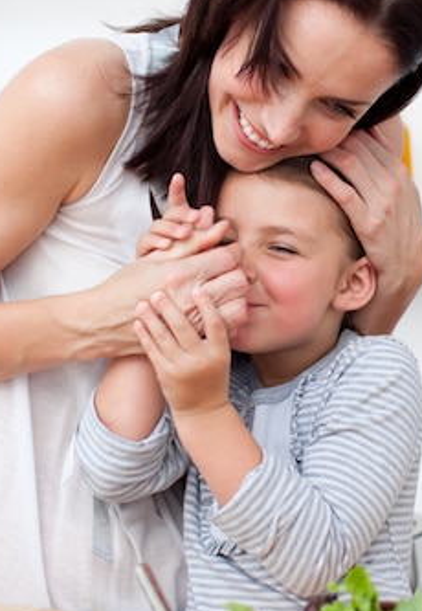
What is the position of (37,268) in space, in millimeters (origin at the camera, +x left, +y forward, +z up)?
(201, 1515, 42)

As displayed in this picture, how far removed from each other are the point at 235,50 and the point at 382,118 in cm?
29

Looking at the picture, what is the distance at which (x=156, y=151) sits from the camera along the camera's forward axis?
143 cm

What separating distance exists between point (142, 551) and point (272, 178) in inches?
17.2

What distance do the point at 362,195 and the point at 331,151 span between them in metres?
0.06

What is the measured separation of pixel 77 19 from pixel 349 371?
1.70m

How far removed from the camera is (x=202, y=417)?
1245mm

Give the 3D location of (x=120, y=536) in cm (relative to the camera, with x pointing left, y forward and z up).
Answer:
(10, 143, -26)

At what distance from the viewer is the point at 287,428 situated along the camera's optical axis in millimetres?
1375

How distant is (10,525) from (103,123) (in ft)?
1.50

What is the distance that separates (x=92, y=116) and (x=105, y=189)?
96 mm

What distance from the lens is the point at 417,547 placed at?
262 cm

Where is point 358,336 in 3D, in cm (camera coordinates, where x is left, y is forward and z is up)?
(-16, 145, -3)

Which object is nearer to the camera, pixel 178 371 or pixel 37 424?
pixel 178 371

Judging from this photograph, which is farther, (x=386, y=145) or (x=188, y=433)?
(x=386, y=145)

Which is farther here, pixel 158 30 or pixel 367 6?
pixel 158 30

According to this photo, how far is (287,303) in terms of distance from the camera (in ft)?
4.46

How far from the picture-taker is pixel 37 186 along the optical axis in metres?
1.41

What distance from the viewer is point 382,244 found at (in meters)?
1.45

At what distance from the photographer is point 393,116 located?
5.22 ft

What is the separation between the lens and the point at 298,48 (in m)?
1.26
